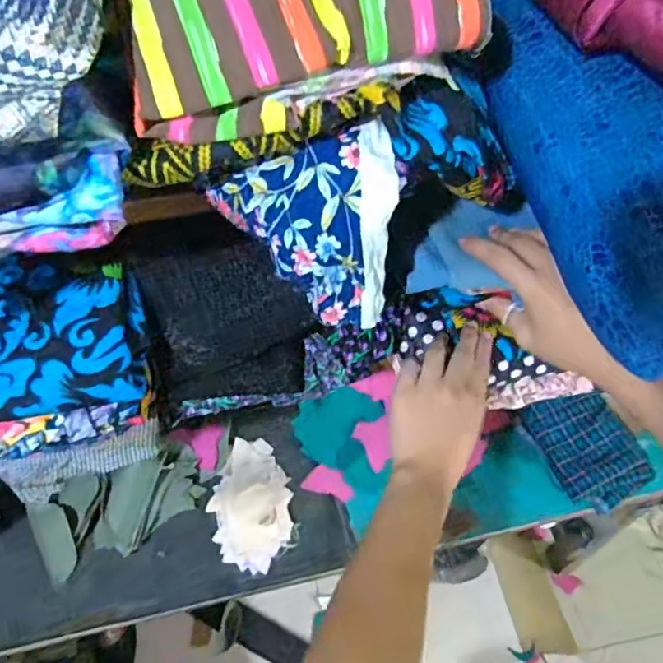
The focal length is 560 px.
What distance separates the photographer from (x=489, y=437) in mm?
799

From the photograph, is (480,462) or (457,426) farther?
(480,462)

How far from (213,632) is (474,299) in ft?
3.610

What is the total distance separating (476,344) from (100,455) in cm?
34.2

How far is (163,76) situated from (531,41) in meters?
0.230

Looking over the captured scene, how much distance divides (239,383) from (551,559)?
3.616ft

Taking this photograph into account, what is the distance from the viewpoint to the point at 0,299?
0.439 metres

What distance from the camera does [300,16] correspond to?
0.278 meters

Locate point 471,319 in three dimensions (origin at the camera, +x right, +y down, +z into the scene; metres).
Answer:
(0.125, -0.011, 0.500)

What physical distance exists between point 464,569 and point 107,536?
2.767ft

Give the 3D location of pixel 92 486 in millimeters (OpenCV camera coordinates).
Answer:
(-317, 206, 742)

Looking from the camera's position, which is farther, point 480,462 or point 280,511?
point 480,462

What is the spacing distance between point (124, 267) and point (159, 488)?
387 millimetres

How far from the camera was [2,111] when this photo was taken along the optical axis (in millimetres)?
237

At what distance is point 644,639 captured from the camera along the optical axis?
1185 mm

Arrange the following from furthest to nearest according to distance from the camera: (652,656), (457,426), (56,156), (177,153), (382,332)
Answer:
1. (652,656)
2. (382,332)
3. (457,426)
4. (177,153)
5. (56,156)

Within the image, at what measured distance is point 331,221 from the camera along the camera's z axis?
1.093ft

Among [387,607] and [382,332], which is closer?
[387,607]

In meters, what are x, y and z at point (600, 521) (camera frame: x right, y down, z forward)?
(0.521, 0.367, 1.083)

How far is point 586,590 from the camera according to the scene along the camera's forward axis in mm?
1253

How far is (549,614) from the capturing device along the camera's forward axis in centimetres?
123.6

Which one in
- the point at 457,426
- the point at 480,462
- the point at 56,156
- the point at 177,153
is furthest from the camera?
the point at 480,462

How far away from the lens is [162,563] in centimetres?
69.3
